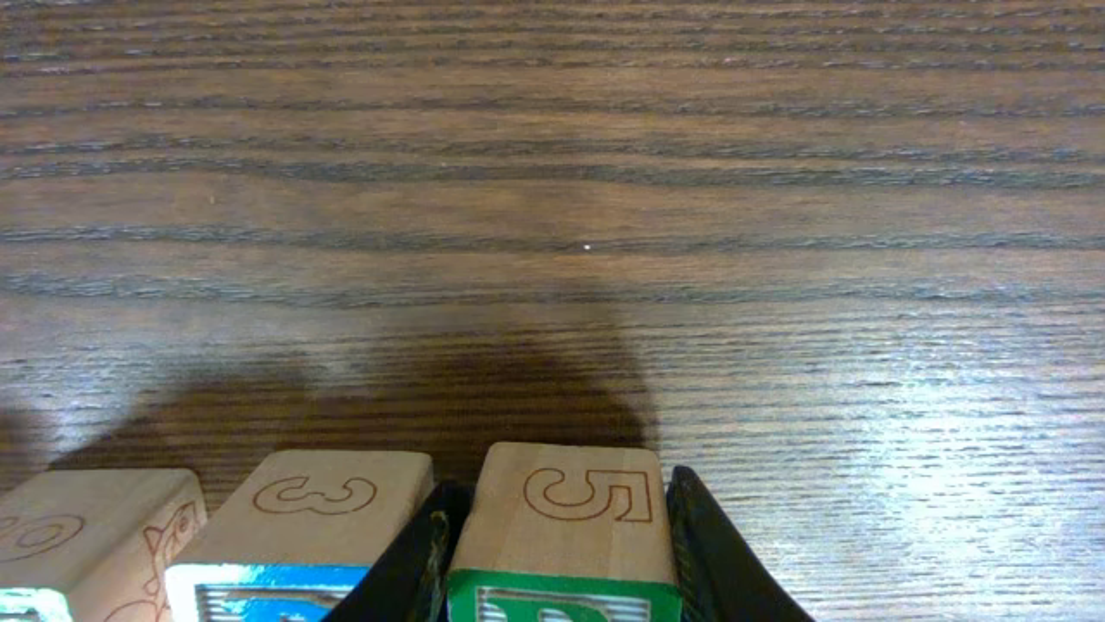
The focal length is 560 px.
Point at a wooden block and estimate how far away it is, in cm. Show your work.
Position in the image: (561, 558)
Endpoints: (463, 532), (669, 532)
Size in the image = 669 - 463 = 206 px
True size ~ 2.9 cm
Depth = focal length * true size / size in the image = 560 * 2.9 / 206 = 7.9 cm
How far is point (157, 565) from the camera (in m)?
0.09
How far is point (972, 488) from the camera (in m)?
0.10
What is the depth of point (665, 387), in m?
0.10
